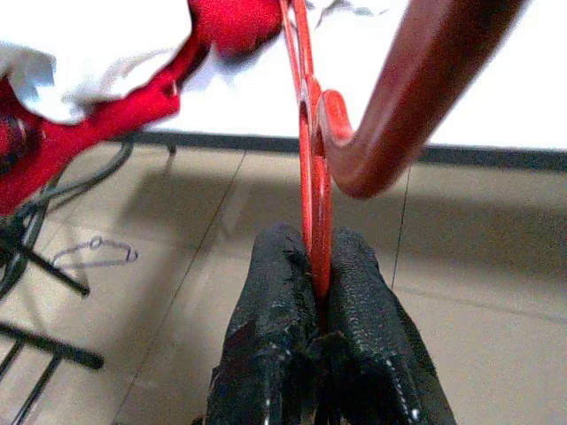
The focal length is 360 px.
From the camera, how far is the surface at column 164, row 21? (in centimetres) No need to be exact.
Approximately 23 centimetres
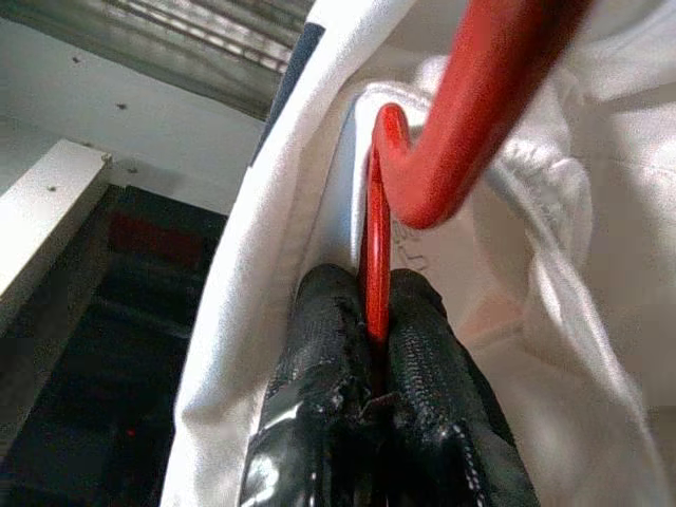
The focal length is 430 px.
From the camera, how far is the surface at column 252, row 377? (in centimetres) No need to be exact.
Approximately 9 centimetres
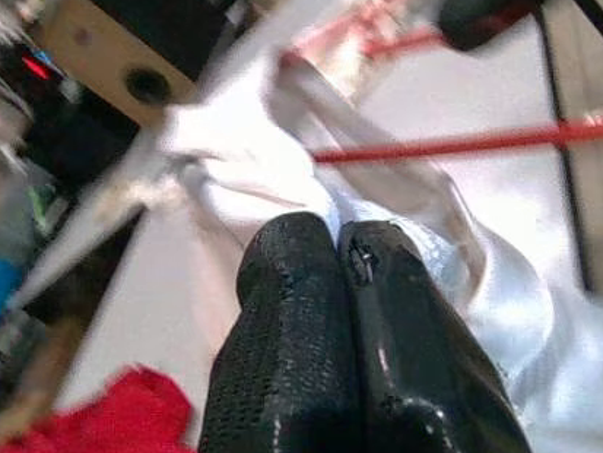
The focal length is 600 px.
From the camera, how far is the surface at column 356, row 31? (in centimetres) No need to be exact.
Approximately 64 centimetres
